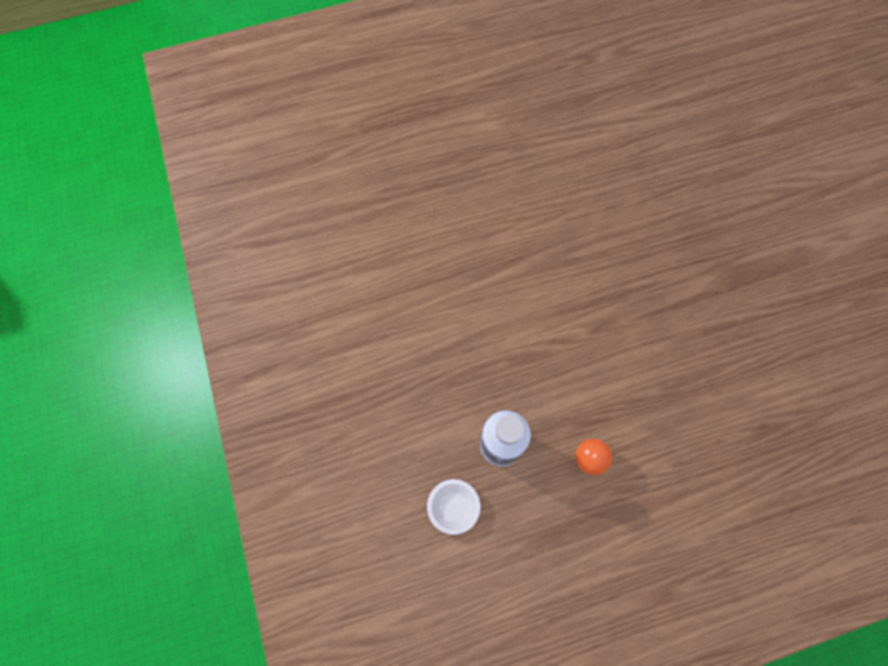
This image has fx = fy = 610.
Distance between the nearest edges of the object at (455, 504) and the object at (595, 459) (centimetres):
12.7 cm
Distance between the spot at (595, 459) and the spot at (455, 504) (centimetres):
17.6 cm
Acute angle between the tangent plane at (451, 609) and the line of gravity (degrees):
90 degrees
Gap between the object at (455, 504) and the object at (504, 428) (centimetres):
3.9 cm
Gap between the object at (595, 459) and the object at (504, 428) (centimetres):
6.3 cm
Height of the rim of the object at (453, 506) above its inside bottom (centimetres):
1.2 cm
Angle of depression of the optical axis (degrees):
71 degrees
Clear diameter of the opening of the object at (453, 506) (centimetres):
5.3 cm
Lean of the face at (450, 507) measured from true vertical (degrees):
90 degrees
